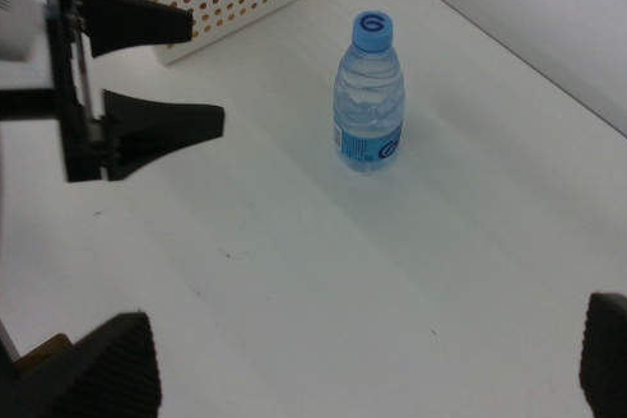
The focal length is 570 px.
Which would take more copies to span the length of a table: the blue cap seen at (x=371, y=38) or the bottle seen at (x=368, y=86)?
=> The blue cap.
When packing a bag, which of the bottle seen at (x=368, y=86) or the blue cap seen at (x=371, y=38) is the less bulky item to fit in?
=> The blue cap.
